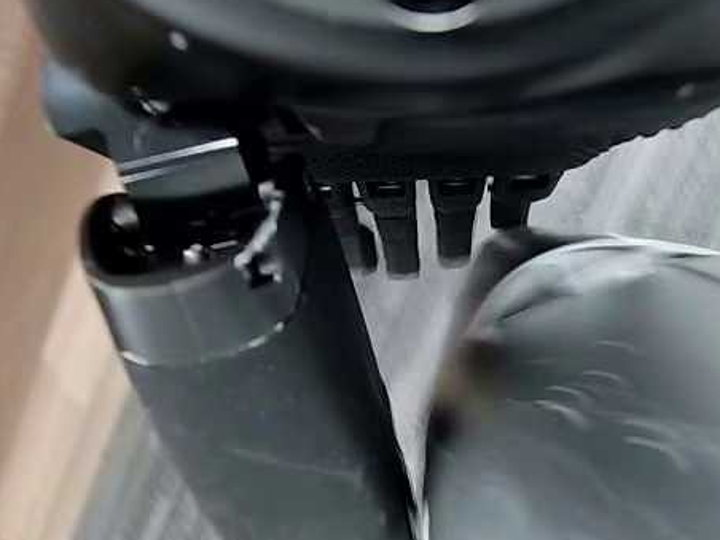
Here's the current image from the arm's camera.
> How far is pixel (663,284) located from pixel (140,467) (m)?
~0.740 m
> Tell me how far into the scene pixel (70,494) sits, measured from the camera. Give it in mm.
It's about 695 mm away.
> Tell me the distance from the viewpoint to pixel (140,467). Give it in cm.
The depth is 67.6 cm.
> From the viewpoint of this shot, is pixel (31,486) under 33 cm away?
no
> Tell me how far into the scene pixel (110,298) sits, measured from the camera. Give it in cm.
Maybe 5.8 cm.
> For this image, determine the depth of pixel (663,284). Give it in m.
It's 0.094 m away.
